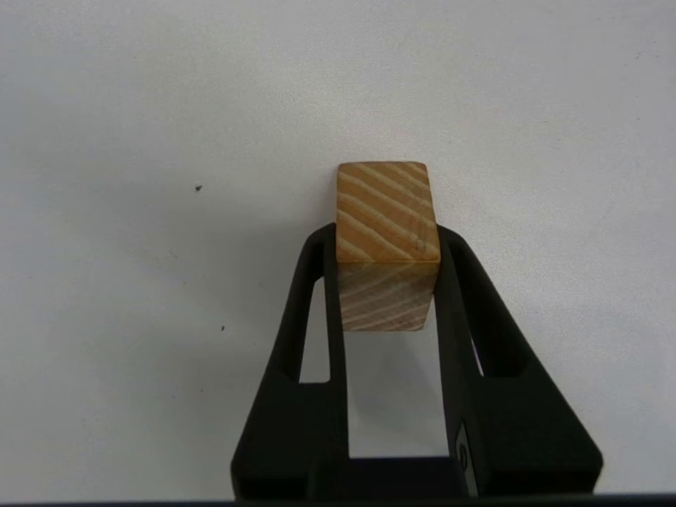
- Now find how far the triangular building block seen at 387,233 is from the surface at 553,167.
- They're about 6.2 cm apart.
- Which is nearest the camera out of the triangular building block seen at 387,233 and the surface at 155,357?
- The triangular building block seen at 387,233 is closer.
- Is the surface at 409,205 less than 6 cm away from where the picture was taken? Answer yes or no.
- No
- What distance separates the surface at 105,84 from the camera?
- It's 12.4 cm away.
